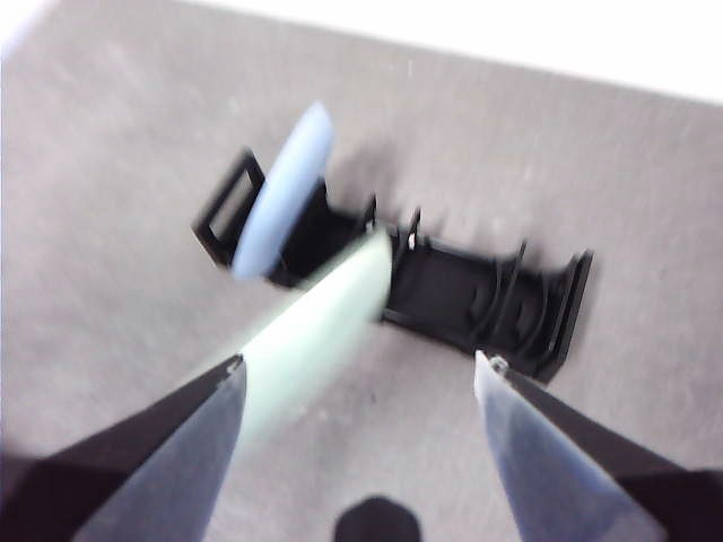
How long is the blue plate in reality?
17.8 cm
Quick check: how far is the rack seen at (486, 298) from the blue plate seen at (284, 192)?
24.8 cm
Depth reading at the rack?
55.4 cm
